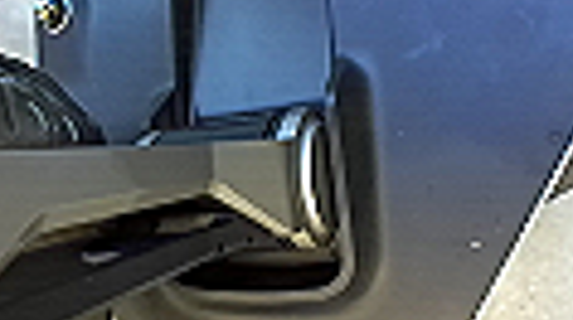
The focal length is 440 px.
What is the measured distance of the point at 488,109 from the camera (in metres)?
0.355

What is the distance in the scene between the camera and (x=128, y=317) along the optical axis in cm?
52.5

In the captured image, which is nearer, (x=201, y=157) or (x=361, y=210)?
(x=201, y=157)

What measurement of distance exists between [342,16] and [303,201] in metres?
0.192

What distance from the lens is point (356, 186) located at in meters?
0.385

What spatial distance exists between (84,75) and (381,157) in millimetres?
399

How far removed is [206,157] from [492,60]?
0.254 m

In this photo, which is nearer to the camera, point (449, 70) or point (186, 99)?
point (449, 70)

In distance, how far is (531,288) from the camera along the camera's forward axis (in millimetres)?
615

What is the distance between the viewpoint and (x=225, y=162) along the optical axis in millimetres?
281

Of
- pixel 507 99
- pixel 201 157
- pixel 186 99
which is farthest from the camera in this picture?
pixel 186 99

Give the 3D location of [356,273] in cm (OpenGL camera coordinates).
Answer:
(6.3, -10.1, -38.6)

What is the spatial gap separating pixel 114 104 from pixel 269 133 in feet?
0.926

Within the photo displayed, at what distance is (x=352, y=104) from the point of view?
0.390 metres

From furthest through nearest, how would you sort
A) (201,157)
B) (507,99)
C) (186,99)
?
1. (186,99)
2. (507,99)
3. (201,157)

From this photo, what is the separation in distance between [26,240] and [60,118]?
6.01 inches

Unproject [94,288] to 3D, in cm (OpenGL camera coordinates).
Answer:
(-8.2, -5.6, -19.8)

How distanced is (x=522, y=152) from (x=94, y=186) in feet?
1.019

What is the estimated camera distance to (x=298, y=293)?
0.400m

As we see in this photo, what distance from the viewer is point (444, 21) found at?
0.377m

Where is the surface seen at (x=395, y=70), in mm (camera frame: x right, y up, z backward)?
(99, 81, -388)

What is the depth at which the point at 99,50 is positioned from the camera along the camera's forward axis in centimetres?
56.7

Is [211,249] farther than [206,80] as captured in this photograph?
No
